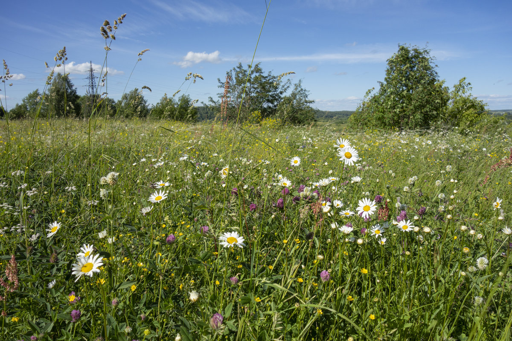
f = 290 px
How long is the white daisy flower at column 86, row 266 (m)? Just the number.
0.050
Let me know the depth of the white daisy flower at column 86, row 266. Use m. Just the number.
0.466
